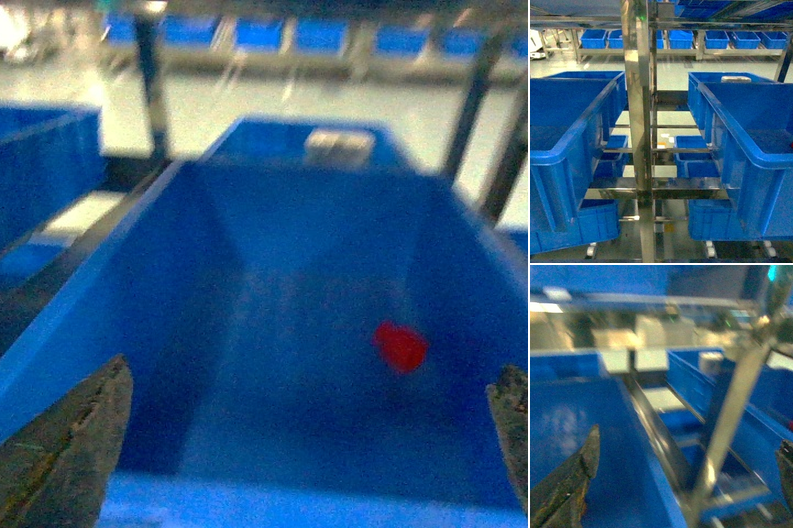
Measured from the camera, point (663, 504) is 29.7 cm away.
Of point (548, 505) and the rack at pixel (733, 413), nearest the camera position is point (548, 505).
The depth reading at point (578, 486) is 8.1 cm.
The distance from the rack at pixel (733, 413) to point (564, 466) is 27.0 cm.
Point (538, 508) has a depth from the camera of 6.3 cm.
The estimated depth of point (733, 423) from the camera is 31.7 cm.
